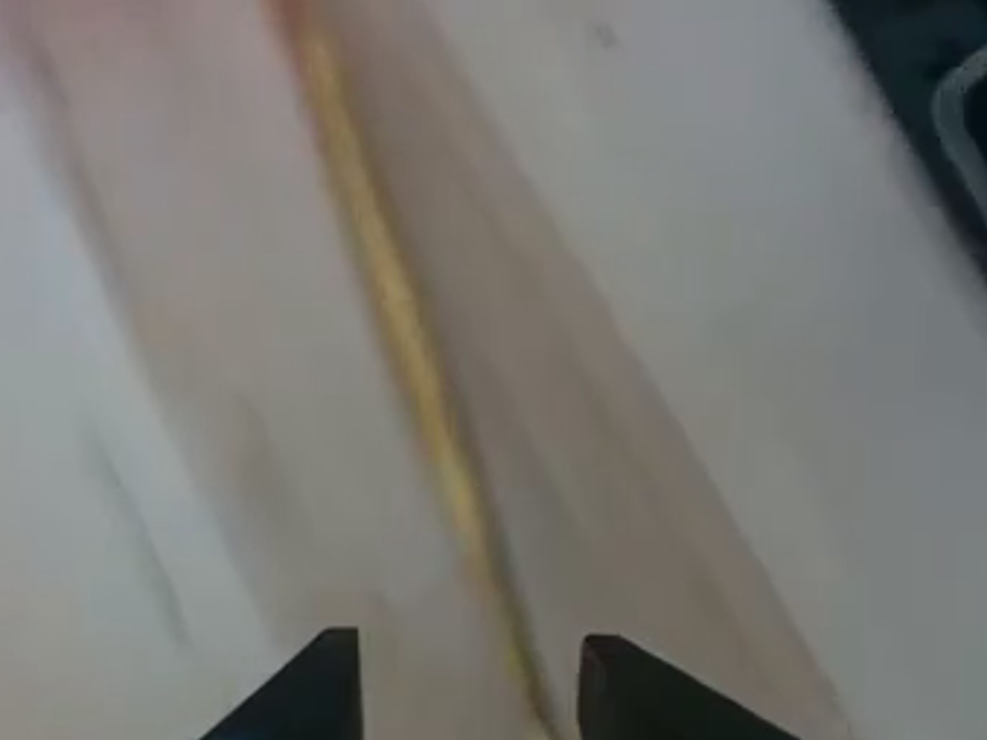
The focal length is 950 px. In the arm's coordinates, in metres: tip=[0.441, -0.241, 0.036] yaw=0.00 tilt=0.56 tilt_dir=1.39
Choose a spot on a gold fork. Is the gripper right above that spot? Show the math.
Gold fork: pixel (411, 356)
Spot straight below the gripper: (428, 679)
Gap right in the picture: about -0.003 m
Gap up in the picture: about 0.052 m
Picture right, in the arm's axes = (cos(yaw), sin(yaw)) = (cos(0.00), sin(0.00)) = (1.000, 0.000)
Picture up, in the arm's axes = (-sin(yaw), cos(yaw)) = (0.000, 1.000)
Move = gap right * picture right + gap up * picture up = -0.003 * (1.000, 0.000) + 0.052 * (0.000, 1.000) = (-0.003, 0.052) m
Goal = tip + move = (0.441, -0.241) + (-0.003, 0.052) = (0.438, -0.189) m
Distance to move = sqrt((-0.003)^2 + 0.052^2) = 0.052 m
Lined up (within 0.02 m)? 0.052 >= 0.02, so no
